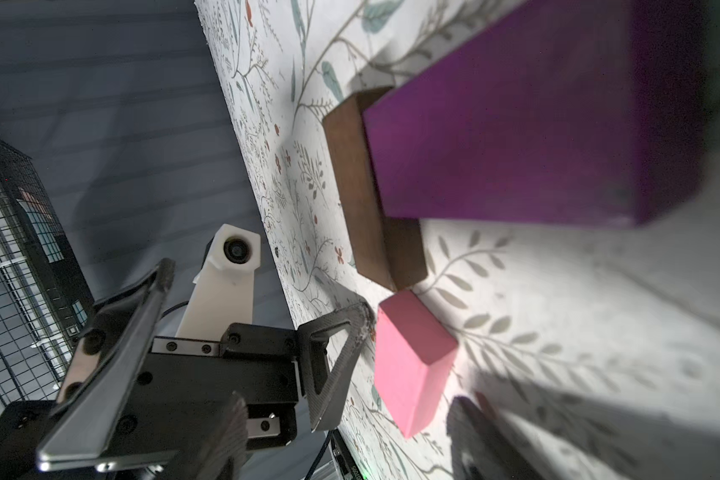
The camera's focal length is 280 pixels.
(1) What is the true length of the pink block at pixel x=416, y=347, not its size in pixels, in inches? Digits only.
Solution: 2.2
(2) Tell me the distance from the viewpoint to the pink block at pixel x=416, y=347. Use inches. Digits only.
Solution: 3.7
